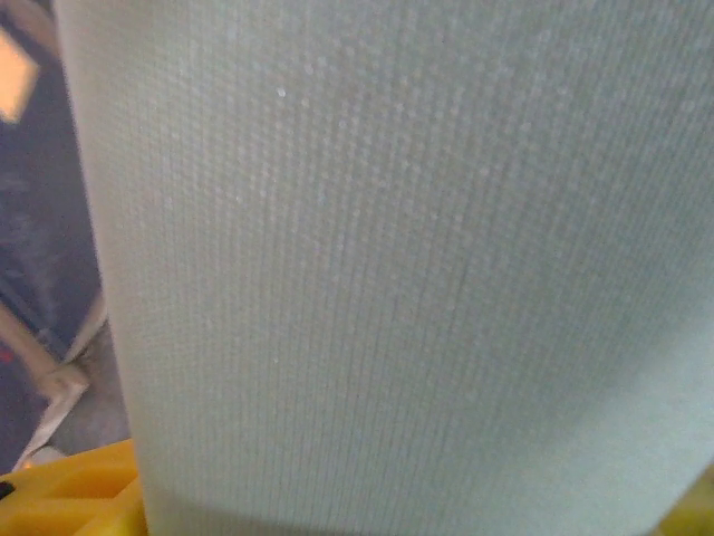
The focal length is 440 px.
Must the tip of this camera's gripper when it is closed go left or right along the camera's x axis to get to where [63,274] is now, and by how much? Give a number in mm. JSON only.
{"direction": "left", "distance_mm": 148}

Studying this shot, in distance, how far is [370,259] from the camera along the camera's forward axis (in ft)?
0.14

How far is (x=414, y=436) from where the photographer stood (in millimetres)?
50

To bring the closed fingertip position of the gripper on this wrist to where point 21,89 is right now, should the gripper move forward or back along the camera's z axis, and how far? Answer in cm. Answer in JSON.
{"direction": "forward", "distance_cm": 9.9}

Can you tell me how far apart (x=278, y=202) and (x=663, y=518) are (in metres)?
0.06

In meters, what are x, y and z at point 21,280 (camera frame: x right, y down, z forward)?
(-0.174, 0.006, 0.229)

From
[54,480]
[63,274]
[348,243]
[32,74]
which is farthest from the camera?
[63,274]

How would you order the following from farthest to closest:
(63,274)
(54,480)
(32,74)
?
1. (63,274)
2. (32,74)
3. (54,480)

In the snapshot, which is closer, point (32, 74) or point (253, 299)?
point (253, 299)

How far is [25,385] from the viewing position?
0.749 feet

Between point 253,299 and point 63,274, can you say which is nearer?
point 253,299

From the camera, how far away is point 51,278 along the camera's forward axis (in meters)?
0.22

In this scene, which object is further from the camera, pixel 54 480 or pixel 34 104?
pixel 34 104

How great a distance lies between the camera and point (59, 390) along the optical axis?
0.23 metres

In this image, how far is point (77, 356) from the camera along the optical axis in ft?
0.76

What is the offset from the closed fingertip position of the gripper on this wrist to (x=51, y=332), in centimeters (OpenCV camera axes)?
(-16.0, -0.1, 13.7)

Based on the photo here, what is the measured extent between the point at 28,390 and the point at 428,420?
258mm

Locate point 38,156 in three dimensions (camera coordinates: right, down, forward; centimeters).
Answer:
(-15.0, -5.4, 20.8)

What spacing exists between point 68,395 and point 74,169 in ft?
0.39

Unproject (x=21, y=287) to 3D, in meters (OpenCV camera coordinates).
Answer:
(-0.174, 0.010, 0.229)

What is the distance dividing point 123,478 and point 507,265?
0.231 ft

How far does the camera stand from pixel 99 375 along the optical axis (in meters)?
0.23

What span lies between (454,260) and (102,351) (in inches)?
9.11

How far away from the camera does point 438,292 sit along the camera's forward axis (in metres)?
0.04

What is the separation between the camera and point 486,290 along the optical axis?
0.146 ft

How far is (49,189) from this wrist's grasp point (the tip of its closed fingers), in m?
0.20
